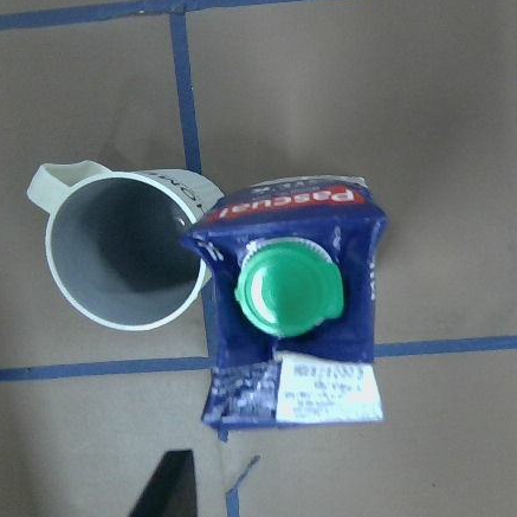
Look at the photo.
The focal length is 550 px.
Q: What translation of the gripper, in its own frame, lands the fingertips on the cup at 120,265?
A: 135 mm to the left, 34 mm up and 185 mm forward
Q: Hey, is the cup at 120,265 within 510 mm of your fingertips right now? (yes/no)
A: yes
